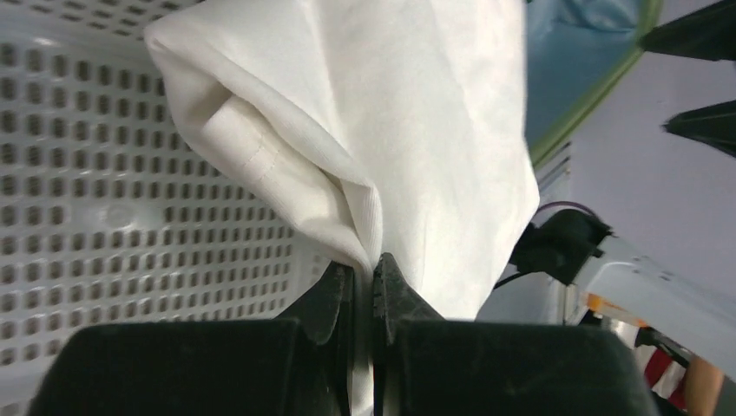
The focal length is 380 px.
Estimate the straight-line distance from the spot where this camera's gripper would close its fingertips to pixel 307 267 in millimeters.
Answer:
199

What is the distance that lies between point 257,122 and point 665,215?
765 millimetres

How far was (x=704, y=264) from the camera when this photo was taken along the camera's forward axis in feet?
2.07

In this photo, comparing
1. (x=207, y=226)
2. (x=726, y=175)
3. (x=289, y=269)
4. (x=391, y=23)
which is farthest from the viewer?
(x=726, y=175)

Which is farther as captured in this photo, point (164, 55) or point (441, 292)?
point (441, 292)

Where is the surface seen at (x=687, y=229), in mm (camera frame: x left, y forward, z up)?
(-541, 626, -32)

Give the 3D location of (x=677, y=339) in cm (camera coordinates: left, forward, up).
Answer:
(-31.3, 37.4, -13.0)

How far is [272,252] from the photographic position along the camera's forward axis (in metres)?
0.31

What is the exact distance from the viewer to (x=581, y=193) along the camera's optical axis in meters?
0.73

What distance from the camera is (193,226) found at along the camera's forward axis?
0.856 ft

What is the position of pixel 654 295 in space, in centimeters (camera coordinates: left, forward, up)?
(-29.5, 38.0, -8.8)

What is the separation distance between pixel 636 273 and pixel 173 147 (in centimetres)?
45.0

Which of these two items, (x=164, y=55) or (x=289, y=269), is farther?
(x=289, y=269)

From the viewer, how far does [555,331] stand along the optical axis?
33mm

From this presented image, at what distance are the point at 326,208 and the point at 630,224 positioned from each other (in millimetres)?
760

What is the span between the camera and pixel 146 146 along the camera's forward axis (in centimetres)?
22.9

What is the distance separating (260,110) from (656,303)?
44.4cm

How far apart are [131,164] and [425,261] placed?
7.37 inches

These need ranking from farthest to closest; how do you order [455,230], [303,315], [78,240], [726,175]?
[726,175]
[78,240]
[455,230]
[303,315]

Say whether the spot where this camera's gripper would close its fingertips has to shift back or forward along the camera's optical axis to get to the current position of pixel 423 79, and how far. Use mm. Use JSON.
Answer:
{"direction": "forward", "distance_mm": 20}

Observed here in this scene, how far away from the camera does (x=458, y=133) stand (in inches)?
7.77

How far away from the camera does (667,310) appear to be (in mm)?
375

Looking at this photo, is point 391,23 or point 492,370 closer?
point 492,370

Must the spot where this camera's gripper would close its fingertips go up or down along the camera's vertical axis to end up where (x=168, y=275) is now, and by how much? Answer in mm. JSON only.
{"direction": "down", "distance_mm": 27}

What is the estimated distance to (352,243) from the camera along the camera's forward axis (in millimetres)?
116

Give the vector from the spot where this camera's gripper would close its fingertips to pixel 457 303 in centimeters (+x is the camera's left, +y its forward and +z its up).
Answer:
(-4.8, 4.1, -3.0)

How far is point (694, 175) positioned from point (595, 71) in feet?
0.98
